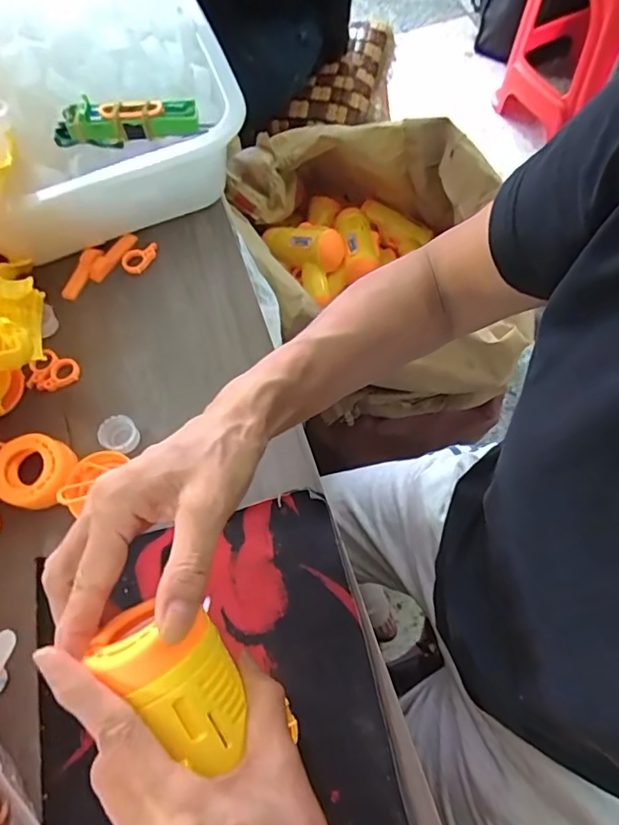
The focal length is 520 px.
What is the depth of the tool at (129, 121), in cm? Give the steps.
Edges: (57, 123), (207, 127)
Real span across the line of sight ≈ 13.4 cm
Span in pixels = sqrt((207 - 57)^2 + (127 - 123)^2) = 150 px
Distance = focal length * real span / span in pixels = 520 * 13.4 / 150 = 46.5 cm
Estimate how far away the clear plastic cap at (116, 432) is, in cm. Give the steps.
Edges: (96, 436), (140, 436)
Real span across the line of sight ≈ 3.7 cm
Span in pixels = 140 - 96 = 44 px
Distance = focal length * real span / span in pixels = 520 * 3.7 / 44 = 43.7 cm
